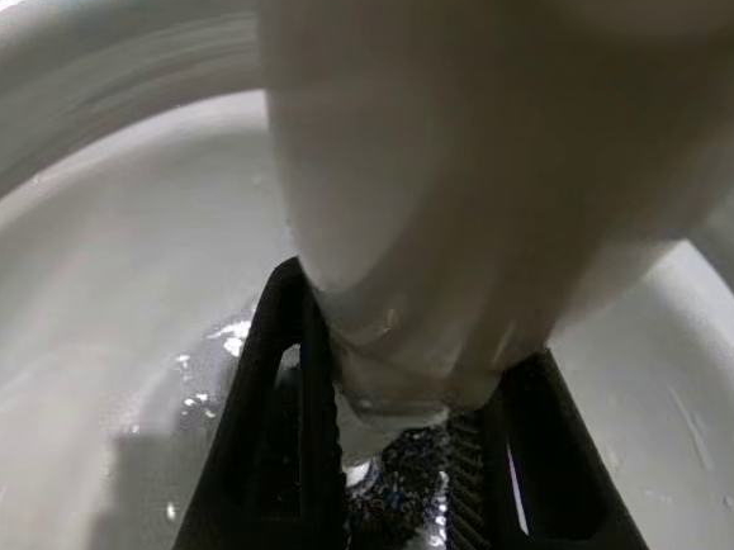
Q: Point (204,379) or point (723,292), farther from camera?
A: point (204,379)
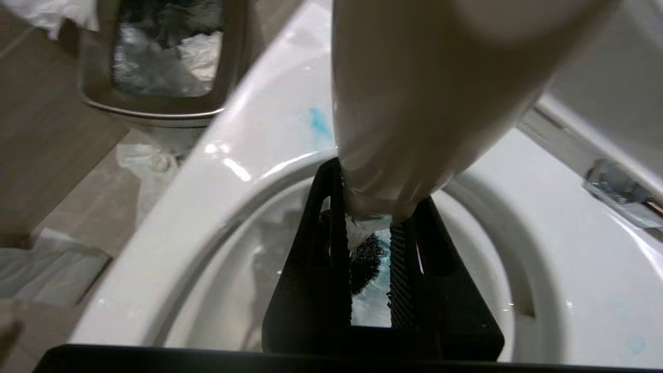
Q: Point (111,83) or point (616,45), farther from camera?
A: point (111,83)
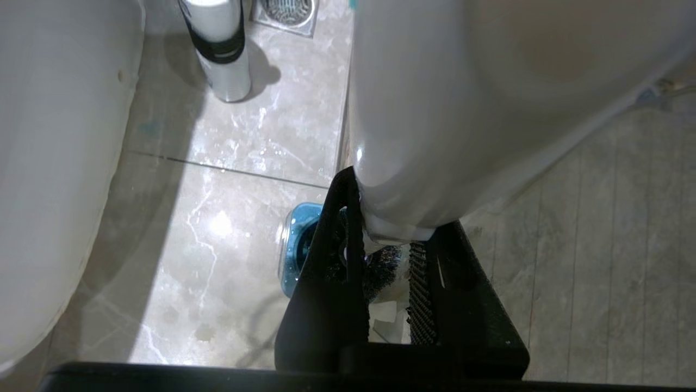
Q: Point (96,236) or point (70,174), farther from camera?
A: point (96,236)
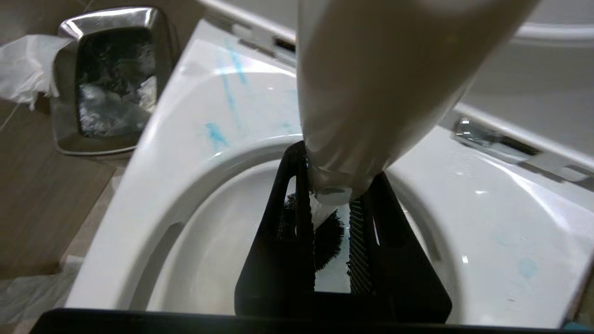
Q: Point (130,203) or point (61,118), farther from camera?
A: point (61,118)
